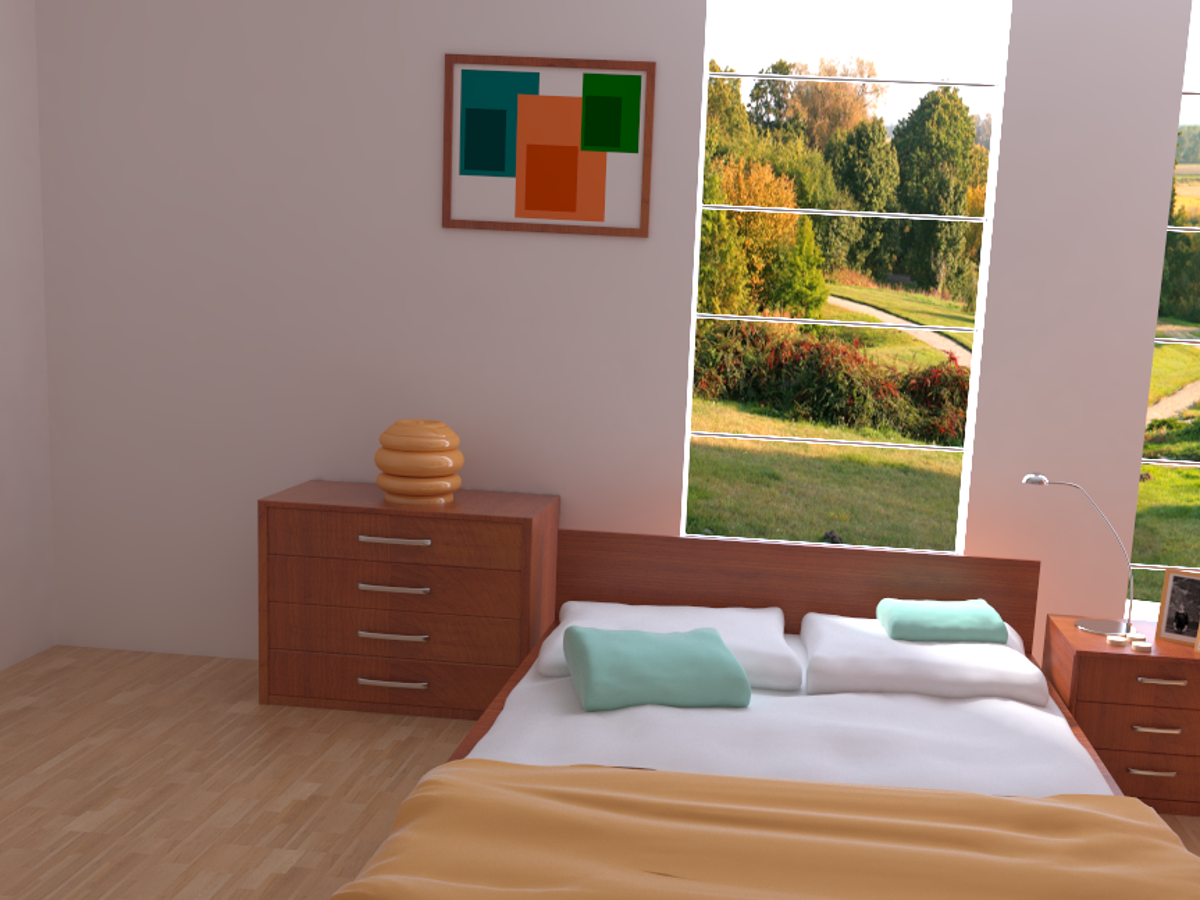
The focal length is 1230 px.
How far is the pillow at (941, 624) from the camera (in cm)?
340.9
